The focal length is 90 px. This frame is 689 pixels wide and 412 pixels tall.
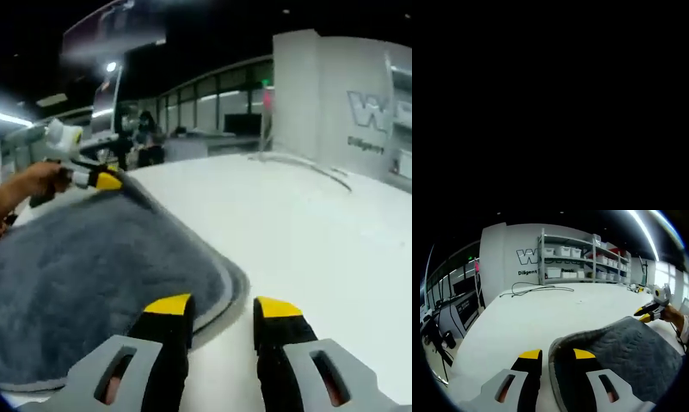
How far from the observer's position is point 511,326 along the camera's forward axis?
0.24 m

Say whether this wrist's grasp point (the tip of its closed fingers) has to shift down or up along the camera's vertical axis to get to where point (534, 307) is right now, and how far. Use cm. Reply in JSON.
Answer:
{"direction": "up", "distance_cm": 6.5}

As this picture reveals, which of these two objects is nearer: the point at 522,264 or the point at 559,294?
the point at 559,294

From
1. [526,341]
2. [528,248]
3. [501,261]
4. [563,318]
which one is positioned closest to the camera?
[526,341]

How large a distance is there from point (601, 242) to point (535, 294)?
3.06 meters

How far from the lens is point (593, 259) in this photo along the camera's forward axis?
2.09m

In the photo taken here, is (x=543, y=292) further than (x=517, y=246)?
No

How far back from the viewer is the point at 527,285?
2.39 meters

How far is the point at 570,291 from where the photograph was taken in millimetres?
610

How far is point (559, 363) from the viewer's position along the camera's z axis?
0.12 m

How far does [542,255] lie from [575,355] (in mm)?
2024

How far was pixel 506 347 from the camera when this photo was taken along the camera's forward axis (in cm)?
16.4

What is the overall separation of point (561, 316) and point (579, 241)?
253.0 cm

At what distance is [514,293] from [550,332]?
0.52 metres

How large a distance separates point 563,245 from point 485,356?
9.766 ft

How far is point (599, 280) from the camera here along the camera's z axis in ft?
8.26

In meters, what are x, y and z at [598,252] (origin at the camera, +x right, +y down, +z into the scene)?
(1.601, -2.172, 2.576)

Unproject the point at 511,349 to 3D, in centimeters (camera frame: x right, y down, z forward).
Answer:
(-9.6, 8.3, 16.0)

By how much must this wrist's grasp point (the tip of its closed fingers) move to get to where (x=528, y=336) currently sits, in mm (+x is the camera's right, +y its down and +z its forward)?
(-62, 13, 78)

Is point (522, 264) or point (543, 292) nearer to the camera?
point (543, 292)

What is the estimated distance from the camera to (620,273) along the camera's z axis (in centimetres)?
327.8

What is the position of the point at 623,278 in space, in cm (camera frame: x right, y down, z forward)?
(302.2, -144.5, 301.2)

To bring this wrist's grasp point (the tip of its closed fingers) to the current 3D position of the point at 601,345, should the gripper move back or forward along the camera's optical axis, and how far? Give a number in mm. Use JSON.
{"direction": "forward", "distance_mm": 26}

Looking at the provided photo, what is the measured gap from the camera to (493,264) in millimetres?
1648

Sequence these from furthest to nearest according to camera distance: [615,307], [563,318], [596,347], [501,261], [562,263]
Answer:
[562,263] > [501,261] > [615,307] > [563,318] > [596,347]

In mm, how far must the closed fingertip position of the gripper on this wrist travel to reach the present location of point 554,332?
95

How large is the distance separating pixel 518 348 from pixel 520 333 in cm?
5.3
